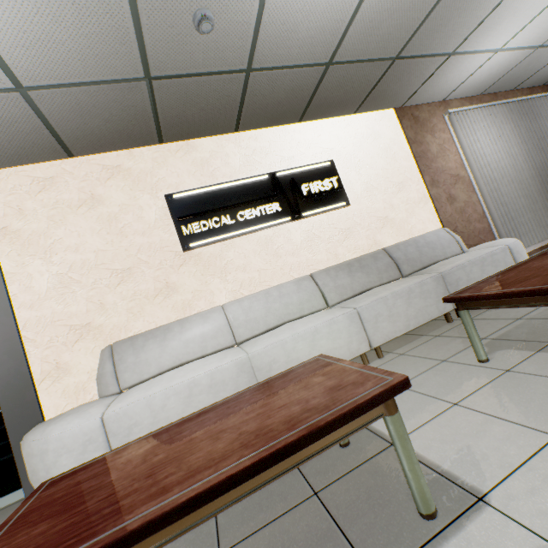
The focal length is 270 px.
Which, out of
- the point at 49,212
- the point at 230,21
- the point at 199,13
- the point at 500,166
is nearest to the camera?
the point at 199,13

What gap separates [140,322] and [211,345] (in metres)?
0.87

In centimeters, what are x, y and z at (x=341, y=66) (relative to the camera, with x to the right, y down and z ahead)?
(80, -248, 327)

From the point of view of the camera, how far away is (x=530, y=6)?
3408 millimetres

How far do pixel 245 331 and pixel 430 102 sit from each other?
17.0 ft

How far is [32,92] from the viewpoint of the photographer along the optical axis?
2.31 m

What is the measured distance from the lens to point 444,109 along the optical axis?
503 centimetres

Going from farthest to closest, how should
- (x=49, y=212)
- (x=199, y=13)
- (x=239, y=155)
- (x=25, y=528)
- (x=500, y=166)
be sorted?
(x=500, y=166) > (x=239, y=155) > (x=49, y=212) > (x=199, y=13) > (x=25, y=528)

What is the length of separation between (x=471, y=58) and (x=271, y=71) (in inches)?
129

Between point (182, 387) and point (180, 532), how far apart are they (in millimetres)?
1533

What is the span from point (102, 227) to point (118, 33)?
1.86 metres

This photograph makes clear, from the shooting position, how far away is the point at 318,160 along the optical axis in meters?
4.11

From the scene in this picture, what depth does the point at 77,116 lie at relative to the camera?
2.67 m

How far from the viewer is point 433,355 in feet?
8.14

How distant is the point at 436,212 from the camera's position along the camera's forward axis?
14.9 ft

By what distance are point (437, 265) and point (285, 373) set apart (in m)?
2.93

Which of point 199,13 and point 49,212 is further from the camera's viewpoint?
point 49,212

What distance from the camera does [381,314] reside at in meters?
2.89

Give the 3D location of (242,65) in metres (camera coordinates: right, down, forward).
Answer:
(-0.32, -2.11, 2.77)

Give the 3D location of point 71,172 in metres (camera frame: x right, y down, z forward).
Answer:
(-2.35, -1.18, 3.17)

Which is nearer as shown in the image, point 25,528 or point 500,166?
point 25,528

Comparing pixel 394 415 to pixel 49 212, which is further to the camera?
pixel 49 212

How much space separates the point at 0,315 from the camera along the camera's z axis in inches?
108
